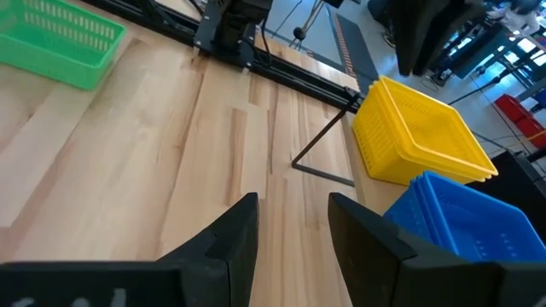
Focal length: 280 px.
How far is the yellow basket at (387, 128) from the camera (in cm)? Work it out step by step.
Physical size ≈ 17.1 cm
Opposite edges: (356, 116), (489, 177)
Apparent size = √((489 - 356)² + (177 - 116)²) = 146 px
Distance = focal length · physical size / apparent size = 280 · 17.1 / 146 = 32.8 cm
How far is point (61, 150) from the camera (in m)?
0.33
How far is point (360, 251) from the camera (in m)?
0.08
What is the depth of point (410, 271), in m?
0.06
